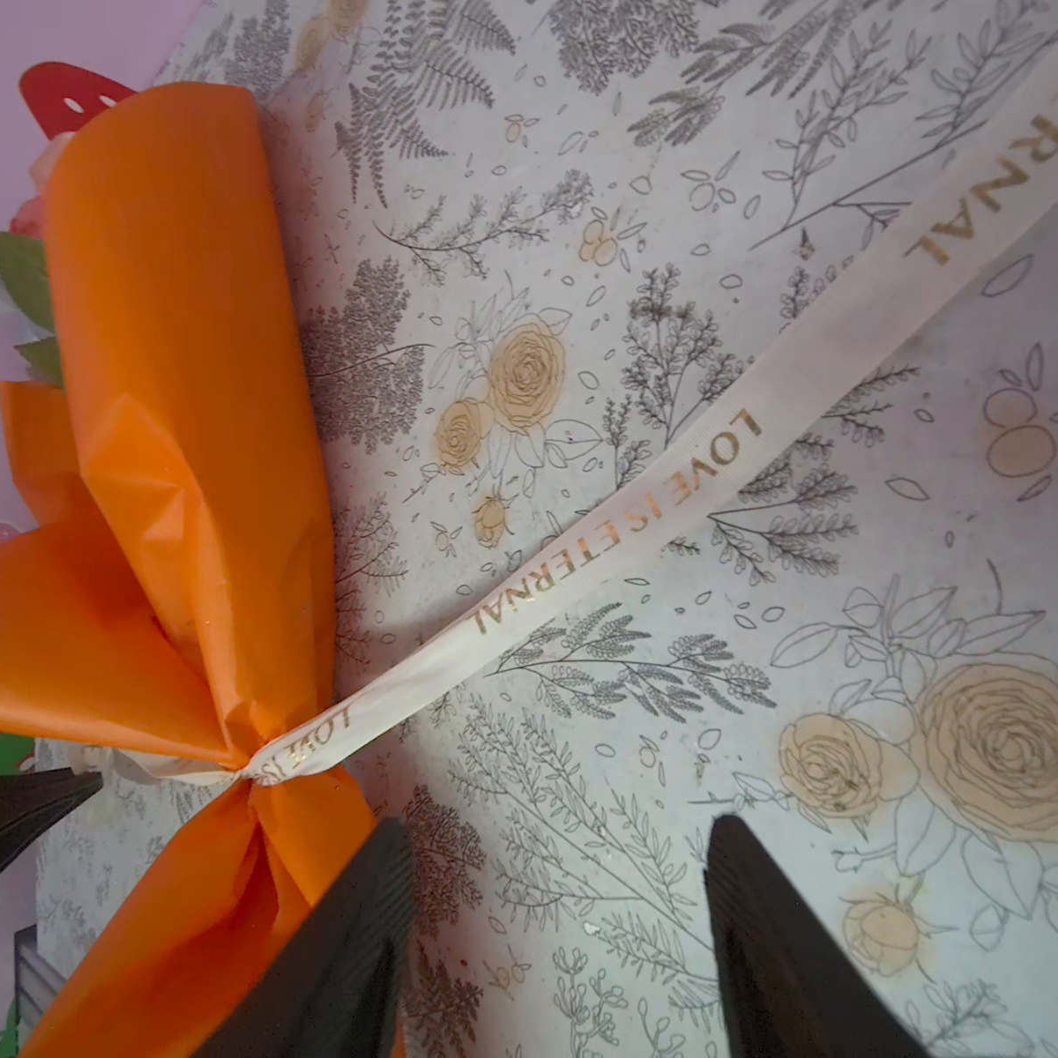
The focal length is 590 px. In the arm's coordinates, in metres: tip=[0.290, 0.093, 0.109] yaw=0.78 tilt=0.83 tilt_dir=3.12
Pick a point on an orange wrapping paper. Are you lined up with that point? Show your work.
Orange wrapping paper: pixel (137, 629)
Where the gripper would land, going straight down: (758, 723)
Error right in the picture ≈ -0.252 m
Error up in the picture ≈ 0.018 m
Picture right, in the arm's axes = (cos(yaw), sin(yaw)) = (cos(0.78), sin(0.78)) = (0.711, 0.703)
Picture up, in the arm's axes = (-sin(yaw), cos(yaw)) = (-0.703, 0.711)
Move = error right × picture right + error up × picture up = -0.252 × (0.711, 0.703) + 0.018 × (-0.703, 0.711) = (-0.192, -0.164) m
Goal = tip + move = (0.290, 0.093) + (-0.192, -0.164) = (0.098, -0.071) m
Distance to move = √((-0.192)² + (-0.164)²) = 0.253 m
Lined up (within 0.02 m)? 0.253 ≥ 0.02, so no
